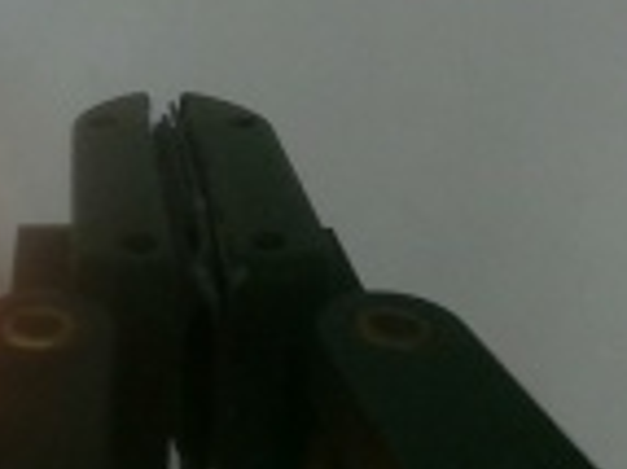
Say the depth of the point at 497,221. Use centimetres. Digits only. 16
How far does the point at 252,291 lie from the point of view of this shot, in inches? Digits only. 3
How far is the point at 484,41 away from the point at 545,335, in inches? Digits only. 2
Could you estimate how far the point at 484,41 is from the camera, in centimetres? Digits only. 17
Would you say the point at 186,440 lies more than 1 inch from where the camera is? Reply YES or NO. YES
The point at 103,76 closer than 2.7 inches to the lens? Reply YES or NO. NO
